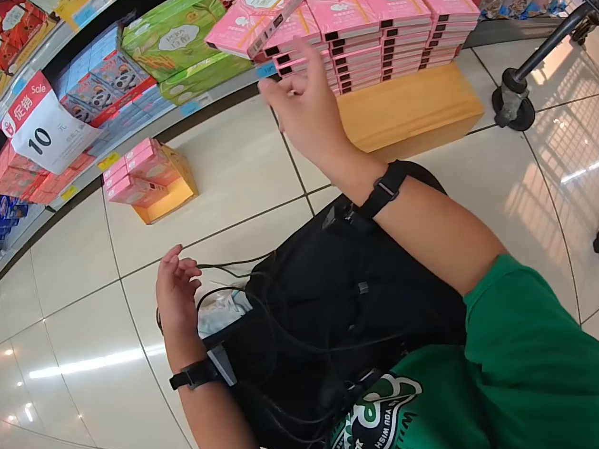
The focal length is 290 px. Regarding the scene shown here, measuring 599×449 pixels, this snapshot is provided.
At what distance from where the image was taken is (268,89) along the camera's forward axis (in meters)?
0.310

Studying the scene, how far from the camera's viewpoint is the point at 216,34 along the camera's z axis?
335 mm

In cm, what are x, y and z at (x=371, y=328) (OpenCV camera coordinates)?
(11.7, 17.0, 44.9)

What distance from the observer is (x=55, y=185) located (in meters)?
0.614

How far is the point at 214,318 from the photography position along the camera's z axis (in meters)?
0.589

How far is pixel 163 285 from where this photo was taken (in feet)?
1.376

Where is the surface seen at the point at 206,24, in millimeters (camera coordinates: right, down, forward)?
(-171, -369, 425)

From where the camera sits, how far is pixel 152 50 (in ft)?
1.423

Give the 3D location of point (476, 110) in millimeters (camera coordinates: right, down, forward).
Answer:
(359, -240, 488)

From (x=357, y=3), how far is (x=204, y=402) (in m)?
0.623

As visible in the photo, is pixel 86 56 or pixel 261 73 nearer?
pixel 86 56

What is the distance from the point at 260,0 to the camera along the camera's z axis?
326 mm

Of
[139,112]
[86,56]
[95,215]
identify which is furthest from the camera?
[95,215]

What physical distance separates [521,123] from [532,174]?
0.426 ft

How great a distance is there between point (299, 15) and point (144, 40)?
11.64 inches

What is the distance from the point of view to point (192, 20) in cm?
40.5

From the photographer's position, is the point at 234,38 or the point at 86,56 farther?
the point at 86,56

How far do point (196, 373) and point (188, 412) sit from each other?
0.228 ft

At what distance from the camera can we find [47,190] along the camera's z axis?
1.988 feet

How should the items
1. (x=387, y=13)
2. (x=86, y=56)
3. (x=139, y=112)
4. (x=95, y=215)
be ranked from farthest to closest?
(x=95, y=215) → (x=139, y=112) → (x=86, y=56) → (x=387, y=13)

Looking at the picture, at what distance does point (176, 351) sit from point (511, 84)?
0.812 m

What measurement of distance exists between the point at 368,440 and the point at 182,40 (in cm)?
68.3
